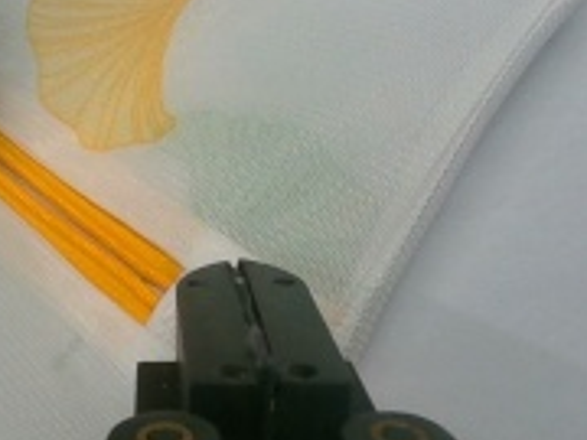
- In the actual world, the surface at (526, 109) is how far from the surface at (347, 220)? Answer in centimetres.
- ~3.5 centimetres
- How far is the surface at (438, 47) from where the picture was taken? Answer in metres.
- ~0.125 metres
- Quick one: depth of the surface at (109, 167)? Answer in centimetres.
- ~13.0 centimetres
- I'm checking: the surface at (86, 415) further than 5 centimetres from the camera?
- yes
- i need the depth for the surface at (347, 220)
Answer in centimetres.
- ~10.2 centimetres
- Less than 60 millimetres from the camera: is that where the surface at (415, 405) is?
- no
